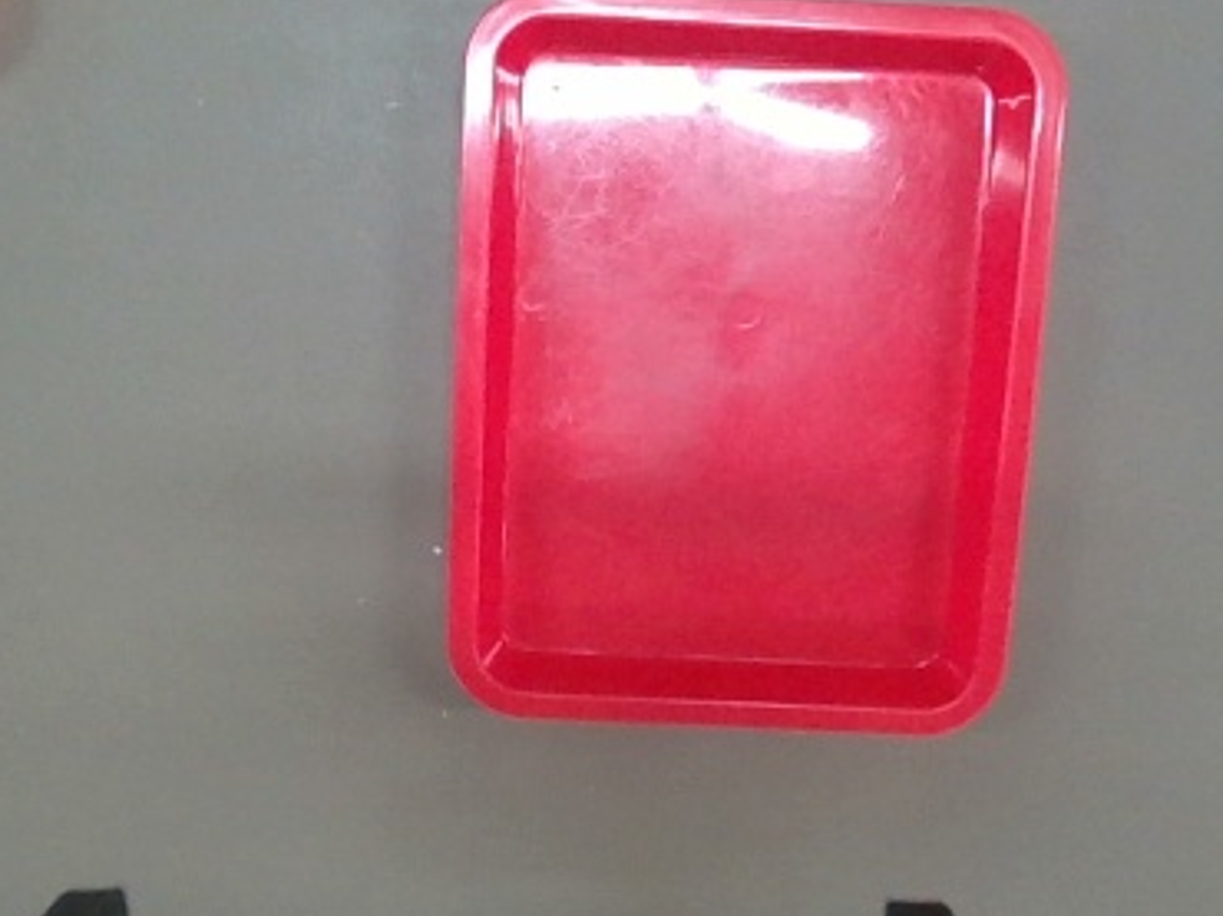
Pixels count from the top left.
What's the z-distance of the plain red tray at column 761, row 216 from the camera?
59.2 centimetres
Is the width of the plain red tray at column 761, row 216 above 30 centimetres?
no
